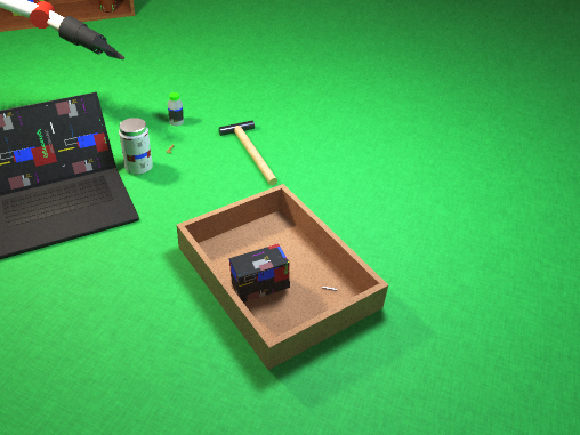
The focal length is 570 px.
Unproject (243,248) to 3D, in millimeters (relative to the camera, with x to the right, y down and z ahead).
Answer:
(-112, 75, 1369)

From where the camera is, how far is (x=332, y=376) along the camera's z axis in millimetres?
1124

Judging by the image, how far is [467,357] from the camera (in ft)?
3.85

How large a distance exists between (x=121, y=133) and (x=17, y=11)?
1.471ft

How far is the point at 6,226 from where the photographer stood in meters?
1.37

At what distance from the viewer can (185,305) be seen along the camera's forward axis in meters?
1.23

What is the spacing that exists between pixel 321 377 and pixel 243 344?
172 millimetres

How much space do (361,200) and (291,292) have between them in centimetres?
38.6

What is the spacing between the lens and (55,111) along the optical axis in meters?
1.47

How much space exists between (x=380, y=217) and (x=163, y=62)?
1.08 metres

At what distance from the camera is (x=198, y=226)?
52.72 inches

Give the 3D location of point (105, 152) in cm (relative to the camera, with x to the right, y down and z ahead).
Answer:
(-50.8, -17.9, 154.4)

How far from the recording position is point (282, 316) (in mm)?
1222

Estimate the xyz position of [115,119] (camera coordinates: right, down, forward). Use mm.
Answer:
(-550, -310, 1769)

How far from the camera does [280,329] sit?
47.11 inches

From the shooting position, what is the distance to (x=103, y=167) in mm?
1549
